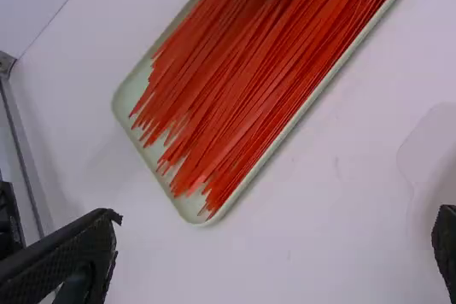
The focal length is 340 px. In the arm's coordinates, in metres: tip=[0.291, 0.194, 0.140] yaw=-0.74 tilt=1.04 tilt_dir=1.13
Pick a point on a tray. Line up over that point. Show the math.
Tray: pixel (128, 93)
Where the gripper would land: (395, 264)
Gap right in the image ≈ -0.309 m
Gap up in the image ≈ 0.221 m
Image right, in the arm's axes = (cos(yaw), sin(yaw)) = (cos(-0.74), sin(-0.74)) = (0.738, -0.674)
Image up, in the arm's axes = (-sin(yaw), cos(yaw)) = (0.674, 0.738)
Move = gap right × image right + gap up × image up = -0.309 × (0.738, -0.674) + 0.221 × (0.674, 0.738) = (-0.079, 0.371) m
Goal = tip + move = (0.291, 0.194) + (-0.079, 0.371) = (0.212, 0.565) m
Length of the move = √((-0.079)² + 0.371²) = 0.379 m
Already lined up (within 0.02 m)? 0.379 ≥ 0.02, so no
